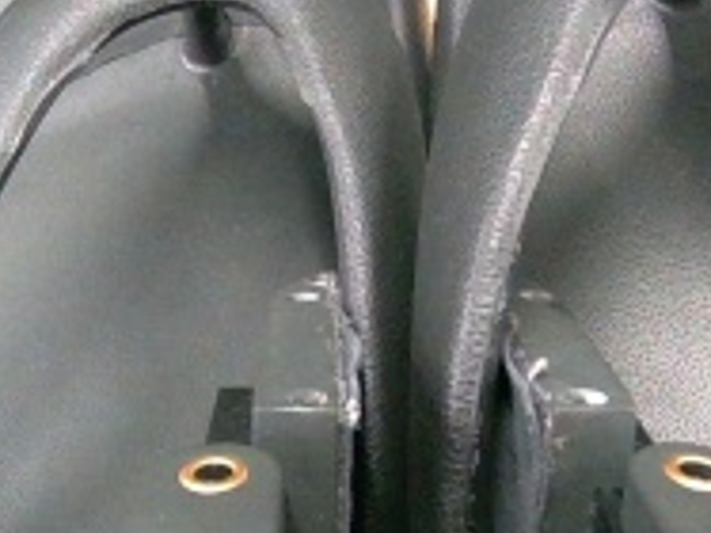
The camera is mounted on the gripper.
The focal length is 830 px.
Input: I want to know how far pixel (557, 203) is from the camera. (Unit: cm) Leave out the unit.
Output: 17
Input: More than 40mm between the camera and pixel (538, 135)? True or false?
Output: true
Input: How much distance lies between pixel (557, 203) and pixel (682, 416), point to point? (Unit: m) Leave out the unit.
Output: 0.05
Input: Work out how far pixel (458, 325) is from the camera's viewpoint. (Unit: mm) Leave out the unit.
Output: 93
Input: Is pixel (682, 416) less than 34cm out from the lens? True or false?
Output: true
